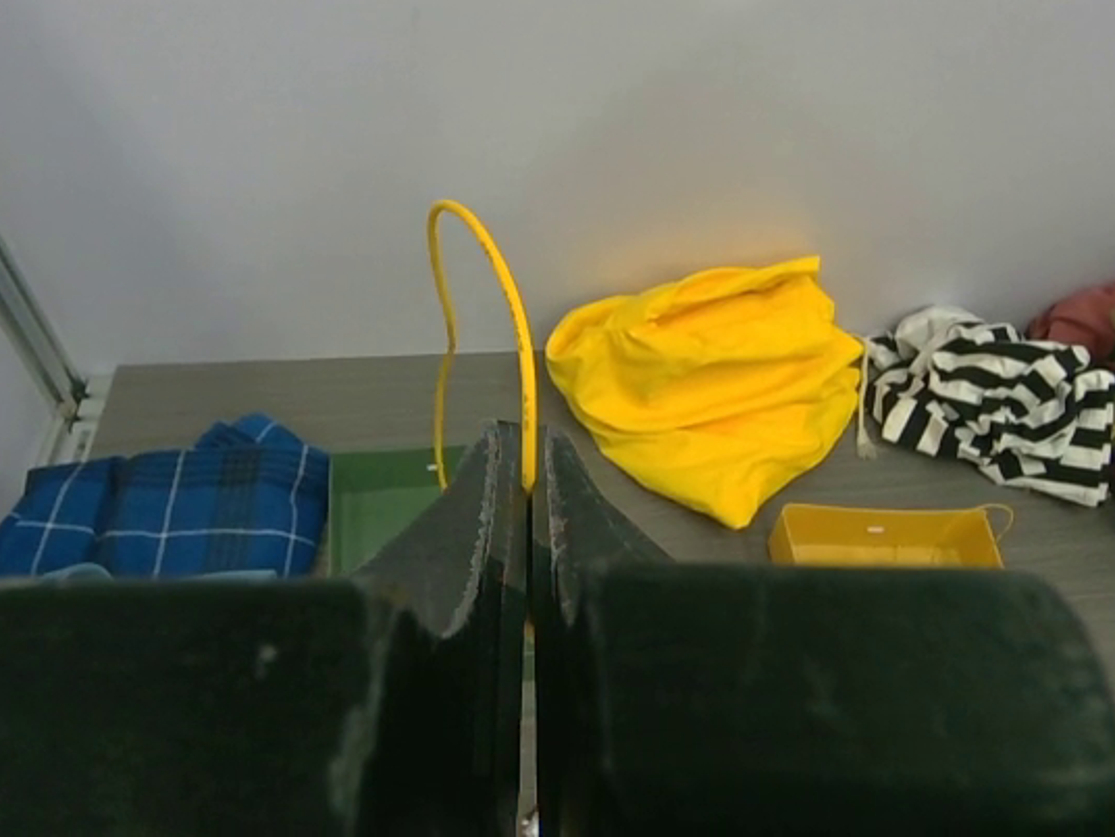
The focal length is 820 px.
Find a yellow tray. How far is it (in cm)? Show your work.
Location: (814, 534)
Opposite edges: (772, 534), (995, 537)
Size in pixels = sqrt((995 - 772)**2 + (537 - 534)**2) = 223 px
Actual size ~ 19.4 cm
Distance = focal length * actual size / size in pixels = 820 * 19.4 / 223 = 71.3 cm
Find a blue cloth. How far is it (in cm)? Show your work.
Location: (231, 504)
Opposite edges: (23, 497), (327, 495)
Size in pixels = sqrt((327 - 23)**2 + (497 - 495)**2) = 304 px
Actual size ~ 24.8 cm
Distance = focal length * actual size / size in pixels = 820 * 24.8 / 304 = 66.9 cm
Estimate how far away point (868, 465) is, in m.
0.821
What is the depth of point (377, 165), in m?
0.701
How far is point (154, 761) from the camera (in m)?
0.029
